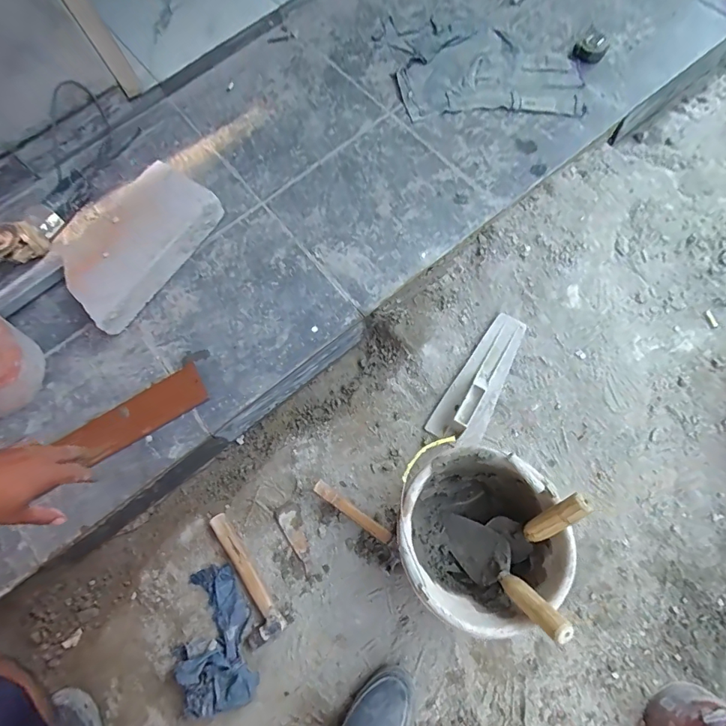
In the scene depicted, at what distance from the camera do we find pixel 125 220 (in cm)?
108.0

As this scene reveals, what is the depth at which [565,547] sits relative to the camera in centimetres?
73.6

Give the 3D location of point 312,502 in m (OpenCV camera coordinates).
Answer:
(-0.105, 0.289, 0.960)

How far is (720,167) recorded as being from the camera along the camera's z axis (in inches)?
44.87

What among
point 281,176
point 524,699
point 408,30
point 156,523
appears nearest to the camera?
point 524,699

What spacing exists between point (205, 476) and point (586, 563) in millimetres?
819

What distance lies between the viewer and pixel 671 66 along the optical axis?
1.145 m

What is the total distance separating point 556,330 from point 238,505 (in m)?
0.769

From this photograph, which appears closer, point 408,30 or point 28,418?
point 28,418

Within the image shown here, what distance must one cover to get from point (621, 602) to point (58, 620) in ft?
3.729

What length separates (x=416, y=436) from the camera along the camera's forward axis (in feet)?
3.217

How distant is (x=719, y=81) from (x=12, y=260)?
74.54 inches

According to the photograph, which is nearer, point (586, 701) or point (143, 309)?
point (586, 701)

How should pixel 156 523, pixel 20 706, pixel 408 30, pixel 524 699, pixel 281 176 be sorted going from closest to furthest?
pixel 20 706, pixel 524 699, pixel 156 523, pixel 281 176, pixel 408 30

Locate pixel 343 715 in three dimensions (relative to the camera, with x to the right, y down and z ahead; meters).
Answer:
(-0.035, 0.639, 0.838)

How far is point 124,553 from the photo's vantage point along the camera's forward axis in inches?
39.17

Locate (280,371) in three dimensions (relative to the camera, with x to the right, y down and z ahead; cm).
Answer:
(-17.6, 1.8, 98.0)

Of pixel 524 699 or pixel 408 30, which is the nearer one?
pixel 524 699

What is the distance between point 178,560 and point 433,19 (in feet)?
4.968

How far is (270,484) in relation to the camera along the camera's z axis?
98.1cm

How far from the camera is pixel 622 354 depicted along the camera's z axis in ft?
3.174

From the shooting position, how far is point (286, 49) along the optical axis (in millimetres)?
1303

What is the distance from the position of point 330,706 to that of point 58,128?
152.2cm
